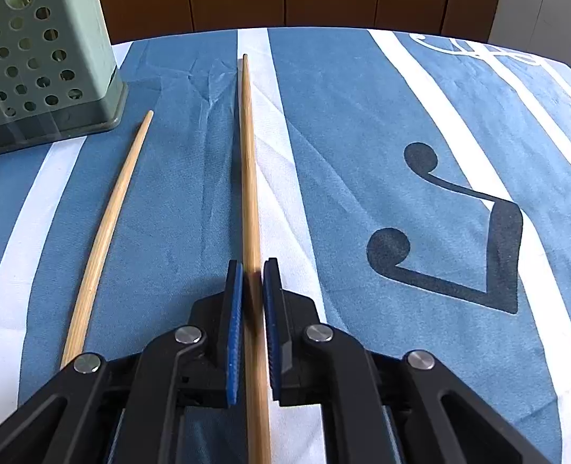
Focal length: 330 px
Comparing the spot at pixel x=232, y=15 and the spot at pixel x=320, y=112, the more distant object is the spot at pixel x=232, y=15.
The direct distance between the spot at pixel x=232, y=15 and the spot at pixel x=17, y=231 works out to 1289 mm.
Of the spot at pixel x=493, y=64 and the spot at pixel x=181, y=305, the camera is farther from the spot at pixel x=493, y=64.
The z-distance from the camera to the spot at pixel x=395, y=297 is 133 mm.
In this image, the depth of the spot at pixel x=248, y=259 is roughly 135 mm.
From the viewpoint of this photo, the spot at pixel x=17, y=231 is 139 mm away.
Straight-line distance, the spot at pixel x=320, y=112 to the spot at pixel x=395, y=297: 126 mm.
